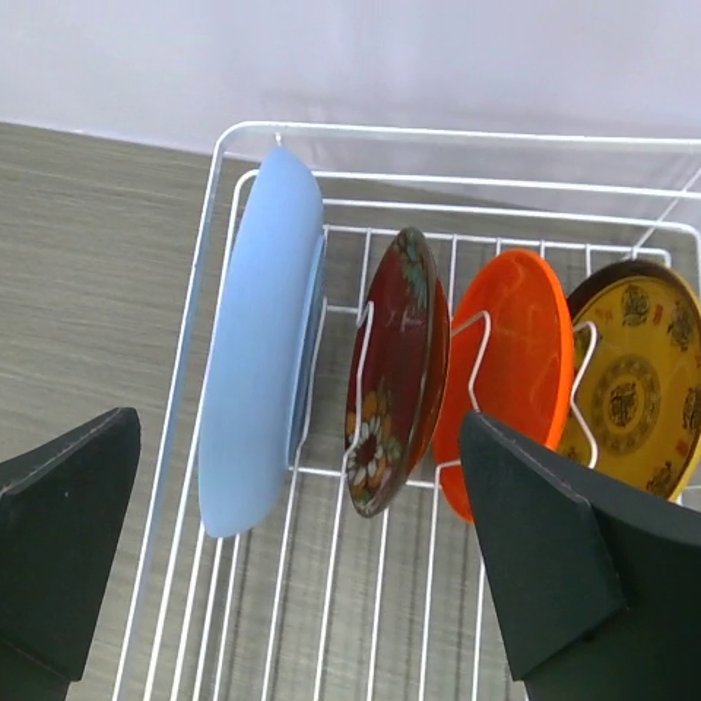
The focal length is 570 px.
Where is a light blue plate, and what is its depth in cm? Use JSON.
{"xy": [253, 416], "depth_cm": 21.8}
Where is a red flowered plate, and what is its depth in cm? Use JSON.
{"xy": [402, 288], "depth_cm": 29.3}
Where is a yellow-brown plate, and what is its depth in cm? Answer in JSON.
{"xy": [646, 397], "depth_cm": 28.6}
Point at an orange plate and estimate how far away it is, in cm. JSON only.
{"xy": [526, 371], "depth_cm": 28.4}
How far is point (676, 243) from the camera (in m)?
0.404
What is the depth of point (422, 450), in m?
0.255
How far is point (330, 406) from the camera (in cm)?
40.1
